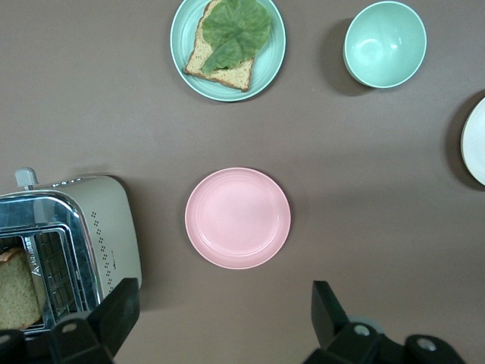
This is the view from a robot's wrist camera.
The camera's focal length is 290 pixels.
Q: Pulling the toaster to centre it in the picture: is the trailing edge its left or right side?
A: left
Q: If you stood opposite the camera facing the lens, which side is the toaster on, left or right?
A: right
